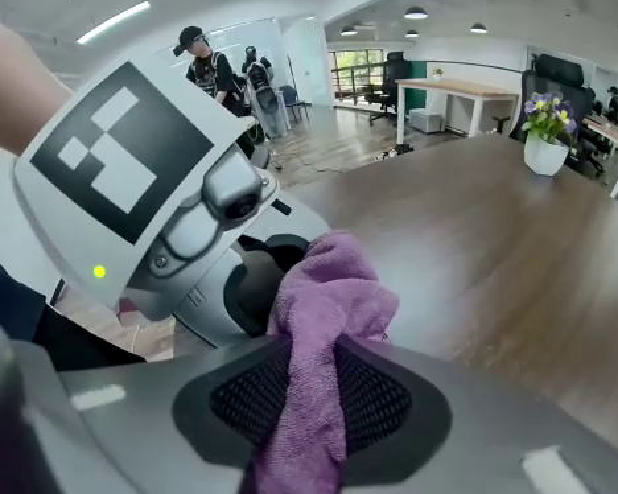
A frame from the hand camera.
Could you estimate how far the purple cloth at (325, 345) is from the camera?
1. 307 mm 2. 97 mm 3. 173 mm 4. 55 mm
2
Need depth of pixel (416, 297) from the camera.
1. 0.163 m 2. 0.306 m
1
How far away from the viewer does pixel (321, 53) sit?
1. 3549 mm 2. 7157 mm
1
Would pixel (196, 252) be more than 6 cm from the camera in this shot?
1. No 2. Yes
2
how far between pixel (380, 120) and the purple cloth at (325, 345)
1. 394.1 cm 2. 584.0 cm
1
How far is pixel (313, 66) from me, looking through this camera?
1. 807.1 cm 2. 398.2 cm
2
